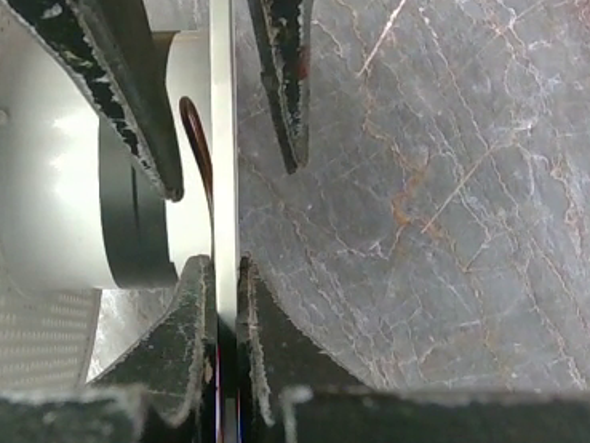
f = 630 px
pixel (138,349) camera depth ... 0.093 metres.
pixel (528,363) camera depth ... 0.309 metres.
pixel (256,287) depth estimate ... 0.125 metres.
